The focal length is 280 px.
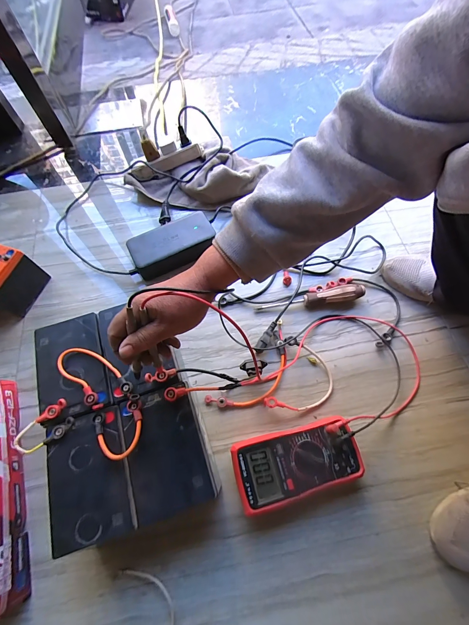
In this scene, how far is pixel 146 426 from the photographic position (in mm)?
364

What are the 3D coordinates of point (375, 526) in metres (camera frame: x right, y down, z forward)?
(0.200, 0.302, 0.393)

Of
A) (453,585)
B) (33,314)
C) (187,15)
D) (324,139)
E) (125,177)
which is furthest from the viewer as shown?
(187,15)

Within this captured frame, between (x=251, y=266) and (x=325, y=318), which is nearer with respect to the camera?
(x=251, y=266)

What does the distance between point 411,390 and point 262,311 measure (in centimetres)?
28.5

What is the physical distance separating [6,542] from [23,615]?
0.10 meters

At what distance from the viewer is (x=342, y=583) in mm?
371

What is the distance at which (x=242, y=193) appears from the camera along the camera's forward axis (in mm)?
636

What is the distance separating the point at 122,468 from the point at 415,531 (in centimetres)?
41.1

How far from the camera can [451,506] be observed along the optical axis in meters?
0.38

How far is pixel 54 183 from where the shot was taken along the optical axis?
68.6cm

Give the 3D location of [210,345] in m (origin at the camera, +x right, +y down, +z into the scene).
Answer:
(-0.044, 0.060, 0.513)

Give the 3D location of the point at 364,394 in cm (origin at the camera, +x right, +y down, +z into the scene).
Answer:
(21.9, 13.9, 46.9)

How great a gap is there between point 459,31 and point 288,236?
0.545 feet

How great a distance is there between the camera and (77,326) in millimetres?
426

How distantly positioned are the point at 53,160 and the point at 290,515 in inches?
37.82

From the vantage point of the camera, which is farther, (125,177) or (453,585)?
(125,177)

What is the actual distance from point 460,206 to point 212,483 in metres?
0.38

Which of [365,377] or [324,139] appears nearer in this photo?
[324,139]

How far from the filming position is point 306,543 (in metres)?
0.39

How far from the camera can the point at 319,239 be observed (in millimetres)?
293

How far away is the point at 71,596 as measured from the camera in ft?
1.23

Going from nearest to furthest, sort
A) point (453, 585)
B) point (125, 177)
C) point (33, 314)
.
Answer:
point (453, 585), point (33, 314), point (125, 177)
